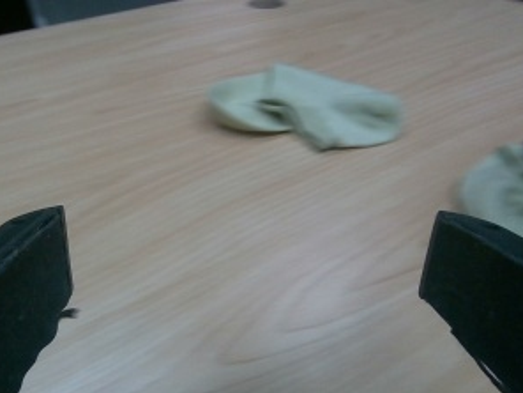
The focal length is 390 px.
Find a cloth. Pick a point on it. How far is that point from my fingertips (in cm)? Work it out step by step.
Where the fingertips would meet: at (243, 238), depth ≈ 11.4 cm
Cloth: at (341, 114), depth ≈ 27.4 cm
Ahead = object depth − fingertip depth = 27.4 − 11.4 = 16.0 cm
Right of the fingertips ≈ 8.5 cm
Down from the fingertips ≈ -7.8 cm
Straight-line distance = √(ahead² + right² + down²) = √(16.0² + 8.5² + (-7.8)²) = 19.7 cm
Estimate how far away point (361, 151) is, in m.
0.250
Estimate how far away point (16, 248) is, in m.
0.071
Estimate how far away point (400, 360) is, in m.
0.146
